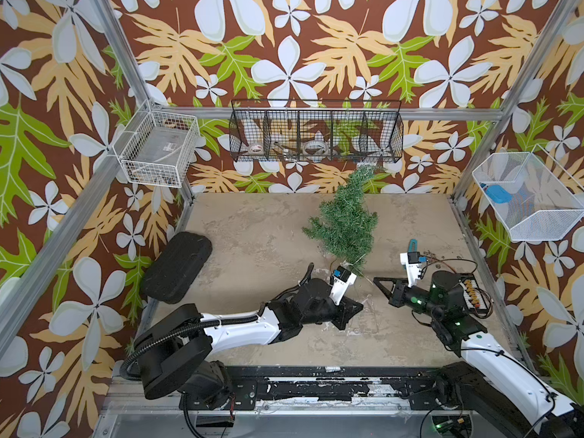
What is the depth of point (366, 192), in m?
1.273
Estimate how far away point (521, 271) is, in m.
0.890
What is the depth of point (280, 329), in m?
0.589
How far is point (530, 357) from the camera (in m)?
0.867
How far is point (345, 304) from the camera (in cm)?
69.2
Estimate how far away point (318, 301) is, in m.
0.619
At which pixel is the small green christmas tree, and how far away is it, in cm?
(345, 225), 79.0 cm
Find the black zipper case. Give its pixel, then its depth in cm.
(180, 259), 95.6 cm
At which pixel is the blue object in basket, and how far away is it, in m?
(499, 194), 0.874 m
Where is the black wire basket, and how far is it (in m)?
(308, 130), 0.986 m
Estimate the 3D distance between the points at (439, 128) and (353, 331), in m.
0.772
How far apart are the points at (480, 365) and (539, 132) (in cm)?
70.1
